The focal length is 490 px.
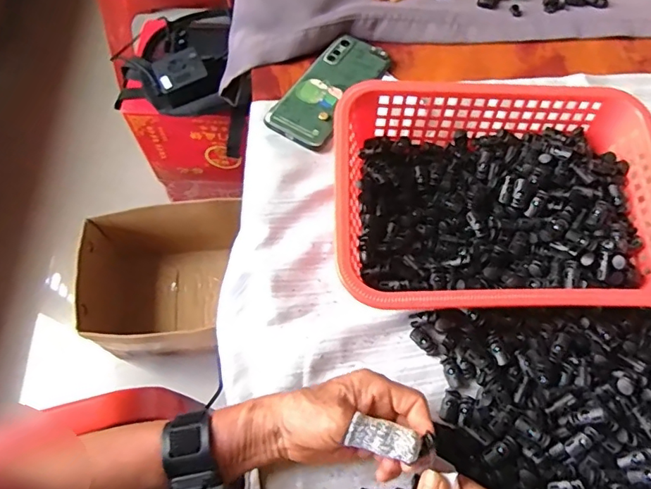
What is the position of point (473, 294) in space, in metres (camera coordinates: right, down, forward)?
(0.120, 0.040, 0.393)

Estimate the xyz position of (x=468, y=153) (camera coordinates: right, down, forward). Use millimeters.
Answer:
(149, -94, 506)

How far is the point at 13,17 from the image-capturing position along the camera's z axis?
1.077m

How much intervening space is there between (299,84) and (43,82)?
81.5 centimetres

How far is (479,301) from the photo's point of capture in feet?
1.282

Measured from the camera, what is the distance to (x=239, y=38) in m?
0.604

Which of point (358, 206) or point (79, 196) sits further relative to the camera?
point (79, 196)

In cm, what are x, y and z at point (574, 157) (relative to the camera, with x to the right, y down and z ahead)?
(23.6, -8.2, 45.7)

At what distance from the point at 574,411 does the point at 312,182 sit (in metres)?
0.313

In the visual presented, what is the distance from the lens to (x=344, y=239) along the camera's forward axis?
0.399 meters

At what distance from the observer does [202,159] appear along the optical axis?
35.74 inches

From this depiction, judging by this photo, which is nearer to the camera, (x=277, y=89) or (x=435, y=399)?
(x=435, y=399)

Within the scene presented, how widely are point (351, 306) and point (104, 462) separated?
0.746 ft

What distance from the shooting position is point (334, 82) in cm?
55.5

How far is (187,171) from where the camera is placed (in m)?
0.937

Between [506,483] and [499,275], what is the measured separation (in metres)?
0.169

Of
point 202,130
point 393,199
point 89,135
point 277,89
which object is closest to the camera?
point 393,199

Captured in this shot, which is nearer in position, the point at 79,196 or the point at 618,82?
the point at 618,82

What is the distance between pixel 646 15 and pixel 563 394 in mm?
522

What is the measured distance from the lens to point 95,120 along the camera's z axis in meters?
1.151

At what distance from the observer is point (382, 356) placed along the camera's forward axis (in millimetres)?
438

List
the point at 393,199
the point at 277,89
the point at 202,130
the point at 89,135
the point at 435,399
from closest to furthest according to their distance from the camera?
the point at 435,399, the point at 393,199, the point at 277,89, the point at 202,130, the point at 89,135

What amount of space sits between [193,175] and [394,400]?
706mm
